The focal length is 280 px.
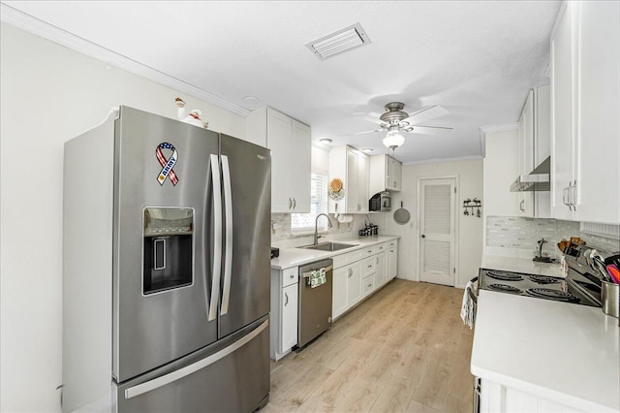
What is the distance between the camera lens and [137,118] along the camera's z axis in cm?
126

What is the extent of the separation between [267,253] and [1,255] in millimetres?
1452

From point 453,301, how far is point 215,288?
417 centimetres

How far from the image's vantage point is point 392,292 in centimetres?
491

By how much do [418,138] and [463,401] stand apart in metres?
3.02

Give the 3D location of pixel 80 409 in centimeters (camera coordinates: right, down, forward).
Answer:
(-117, 103, 142)

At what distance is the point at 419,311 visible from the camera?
3.98m

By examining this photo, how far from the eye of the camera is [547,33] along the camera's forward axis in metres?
1.60

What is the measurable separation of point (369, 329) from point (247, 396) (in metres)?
1.96

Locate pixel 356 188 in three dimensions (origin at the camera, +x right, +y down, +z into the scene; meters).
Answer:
(0.77, -0.30, 4.66)

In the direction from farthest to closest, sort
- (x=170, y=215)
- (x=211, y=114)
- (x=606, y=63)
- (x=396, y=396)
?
(x=211, y=114) > (x=396, y=396) > (x=170, y=215) > (x=606, y=63)

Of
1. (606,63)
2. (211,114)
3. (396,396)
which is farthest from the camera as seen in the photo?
(211,114)

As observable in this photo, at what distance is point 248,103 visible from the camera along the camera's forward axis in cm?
271

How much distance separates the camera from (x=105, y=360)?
128cm

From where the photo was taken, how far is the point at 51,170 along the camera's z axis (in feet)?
5.55

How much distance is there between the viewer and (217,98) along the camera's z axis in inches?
101

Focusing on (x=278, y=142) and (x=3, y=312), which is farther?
(x=278, y=142)

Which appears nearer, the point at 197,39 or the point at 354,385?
the point at 197,39

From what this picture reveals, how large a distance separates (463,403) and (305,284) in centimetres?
155

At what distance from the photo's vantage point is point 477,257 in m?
5.12

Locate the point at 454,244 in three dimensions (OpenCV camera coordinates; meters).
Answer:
(2.76, 0.73, 5.33)

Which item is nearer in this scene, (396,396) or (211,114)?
(396,396)

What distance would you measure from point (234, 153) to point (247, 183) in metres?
0.20
